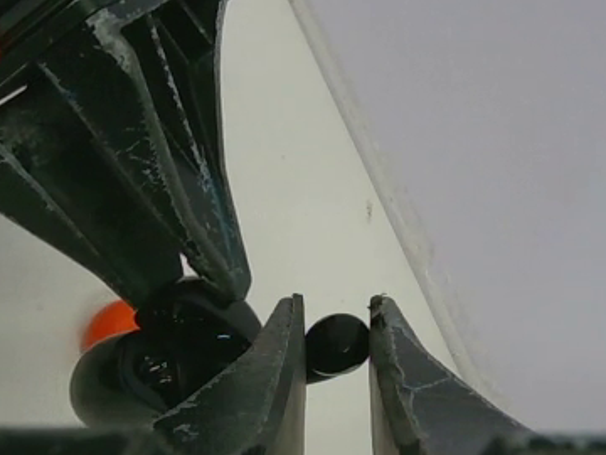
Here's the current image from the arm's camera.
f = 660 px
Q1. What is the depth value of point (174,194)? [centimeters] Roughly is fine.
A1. 17 centimeters

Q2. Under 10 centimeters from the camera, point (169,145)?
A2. no

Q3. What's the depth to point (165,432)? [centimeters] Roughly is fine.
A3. 8 centimeters

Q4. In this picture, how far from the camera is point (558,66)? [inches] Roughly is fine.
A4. 23 inches

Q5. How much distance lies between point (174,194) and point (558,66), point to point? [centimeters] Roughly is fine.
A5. 50 centimeters

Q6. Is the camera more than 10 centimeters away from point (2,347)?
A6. yes

